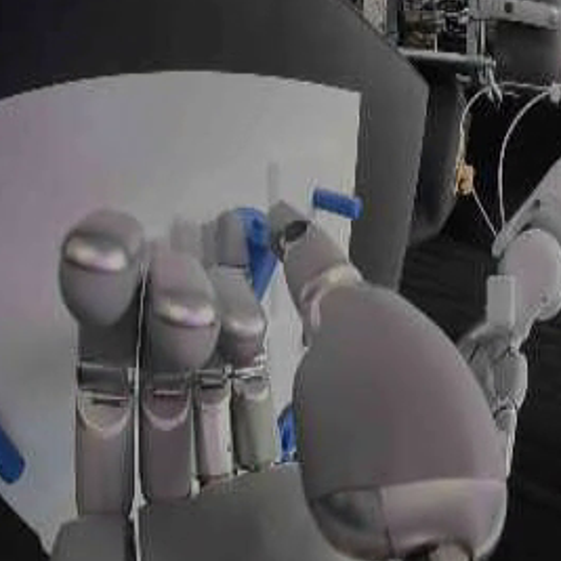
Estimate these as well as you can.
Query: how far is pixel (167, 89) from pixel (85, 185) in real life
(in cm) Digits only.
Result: 5.8
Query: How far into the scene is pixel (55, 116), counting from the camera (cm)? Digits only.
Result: 9.3
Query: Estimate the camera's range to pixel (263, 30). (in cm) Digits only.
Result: 17.1
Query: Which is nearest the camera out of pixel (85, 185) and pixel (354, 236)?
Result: pixel (85, 185)
